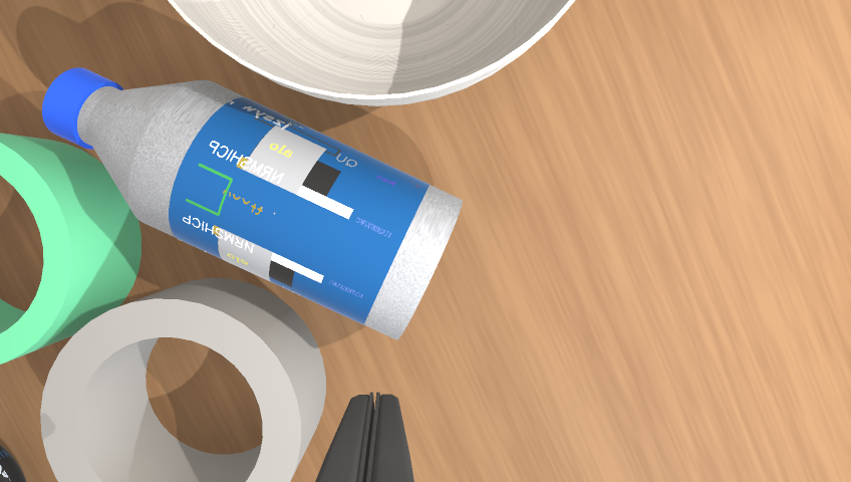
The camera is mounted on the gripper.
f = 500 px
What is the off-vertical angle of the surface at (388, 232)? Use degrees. 72
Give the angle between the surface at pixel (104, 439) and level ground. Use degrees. 90
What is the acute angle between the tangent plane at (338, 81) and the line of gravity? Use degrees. 37
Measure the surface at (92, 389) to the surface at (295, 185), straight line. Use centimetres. 12.8
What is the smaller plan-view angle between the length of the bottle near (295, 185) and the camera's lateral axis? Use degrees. 25
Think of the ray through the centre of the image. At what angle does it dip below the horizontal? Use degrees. 84
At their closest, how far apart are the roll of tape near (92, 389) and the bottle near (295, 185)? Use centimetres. 1.6
